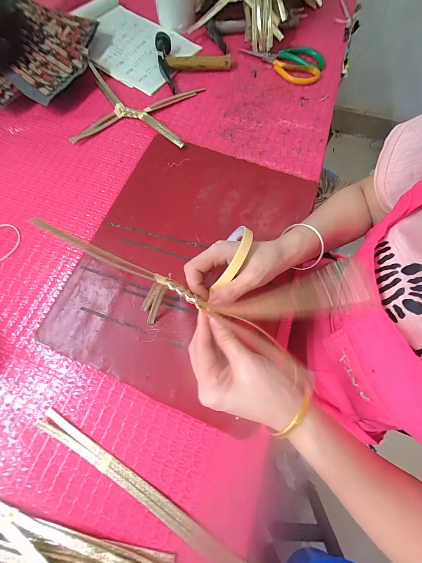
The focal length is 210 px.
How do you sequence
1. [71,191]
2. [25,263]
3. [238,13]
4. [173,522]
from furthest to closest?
[238,13]
[71,191]
[25,263]
[173,522]

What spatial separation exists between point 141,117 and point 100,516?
2.049 feet

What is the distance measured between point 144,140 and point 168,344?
394 mm

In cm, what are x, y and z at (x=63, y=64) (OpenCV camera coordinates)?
(-29.5, -43.5, 42.2)

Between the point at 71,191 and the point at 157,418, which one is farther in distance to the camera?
the point at 71,191

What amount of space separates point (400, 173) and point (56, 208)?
0.49m

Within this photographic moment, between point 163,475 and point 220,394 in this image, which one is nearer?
point 220,394

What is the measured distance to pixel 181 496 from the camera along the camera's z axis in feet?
0.83

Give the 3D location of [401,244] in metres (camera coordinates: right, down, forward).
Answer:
(0.177, -0.035, 0.195)

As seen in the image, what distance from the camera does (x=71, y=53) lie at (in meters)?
0.43

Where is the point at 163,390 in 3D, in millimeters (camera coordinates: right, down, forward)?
(-60, 138, 268)

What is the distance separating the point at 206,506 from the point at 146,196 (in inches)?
17.15

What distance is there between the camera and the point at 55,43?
43.3 cm

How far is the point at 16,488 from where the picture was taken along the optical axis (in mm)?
252

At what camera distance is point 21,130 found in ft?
1.38

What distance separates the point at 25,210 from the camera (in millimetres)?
366

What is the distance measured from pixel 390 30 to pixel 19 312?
166.2cm

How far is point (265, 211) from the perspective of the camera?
359 mm

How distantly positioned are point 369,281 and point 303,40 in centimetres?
58.7

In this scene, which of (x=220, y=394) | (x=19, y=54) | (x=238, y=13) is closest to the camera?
(x=220, y=394)

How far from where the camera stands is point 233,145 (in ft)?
1.33

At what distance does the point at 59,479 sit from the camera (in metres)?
0.26

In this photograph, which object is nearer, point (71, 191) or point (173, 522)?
point (173, 522)
